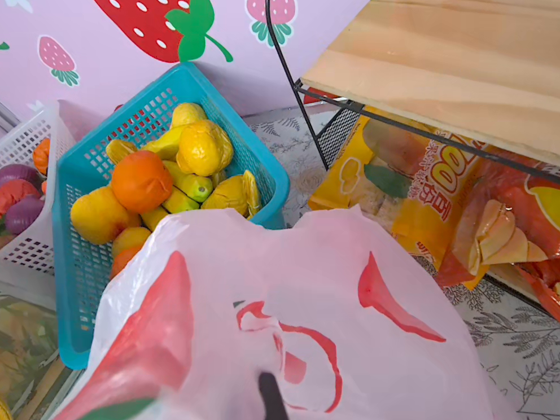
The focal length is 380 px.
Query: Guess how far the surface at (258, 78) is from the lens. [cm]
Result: 56.8 cm
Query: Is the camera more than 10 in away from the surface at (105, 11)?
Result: Yes
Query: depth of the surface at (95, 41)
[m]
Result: 0.575 m
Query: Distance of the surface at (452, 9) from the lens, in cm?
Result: 28.7 cm
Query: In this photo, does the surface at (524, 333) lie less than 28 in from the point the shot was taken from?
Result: Yes
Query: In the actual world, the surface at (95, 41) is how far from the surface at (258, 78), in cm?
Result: 27.2 cm
